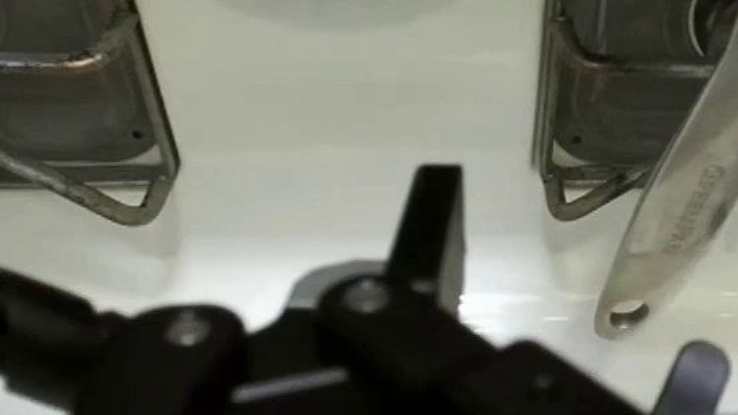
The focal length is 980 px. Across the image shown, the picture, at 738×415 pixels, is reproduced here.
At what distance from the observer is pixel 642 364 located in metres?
0.583

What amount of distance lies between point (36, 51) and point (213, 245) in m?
0.141

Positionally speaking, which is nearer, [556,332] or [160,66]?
[160,66]

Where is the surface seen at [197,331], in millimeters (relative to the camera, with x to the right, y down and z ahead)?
(-18, 13, 114)

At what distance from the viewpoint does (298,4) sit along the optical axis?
41.9cm

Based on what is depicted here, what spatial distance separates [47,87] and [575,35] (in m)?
0.235

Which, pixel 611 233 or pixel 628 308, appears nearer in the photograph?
pixel 628 308

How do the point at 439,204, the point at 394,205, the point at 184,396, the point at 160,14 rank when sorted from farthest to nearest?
the point at 394,205, the point at 160,14, the point at 439,204, the point at 184,396

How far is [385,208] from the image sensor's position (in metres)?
0.513

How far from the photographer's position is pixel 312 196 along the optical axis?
510 mm

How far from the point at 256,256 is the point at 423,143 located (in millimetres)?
124

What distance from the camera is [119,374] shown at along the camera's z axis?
111mm

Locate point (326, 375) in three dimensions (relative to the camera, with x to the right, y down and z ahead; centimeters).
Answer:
(-0.4, 1.9, 11.7)

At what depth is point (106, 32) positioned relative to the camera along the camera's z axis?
43.6 centimetres

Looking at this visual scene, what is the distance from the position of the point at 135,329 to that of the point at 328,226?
40.8 cm

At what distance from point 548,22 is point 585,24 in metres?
0.016

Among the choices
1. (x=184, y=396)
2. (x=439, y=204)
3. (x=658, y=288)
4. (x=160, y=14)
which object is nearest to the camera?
(x=184, y=396)

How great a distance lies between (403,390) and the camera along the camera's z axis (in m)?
0.104

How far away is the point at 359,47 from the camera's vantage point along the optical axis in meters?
0.433

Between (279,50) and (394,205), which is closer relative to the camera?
(279,50)

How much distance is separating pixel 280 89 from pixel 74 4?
9.0cm

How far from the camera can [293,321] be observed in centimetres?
12.6

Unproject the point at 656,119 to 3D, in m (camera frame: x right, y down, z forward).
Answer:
(0.135, -0.041, 0.448)
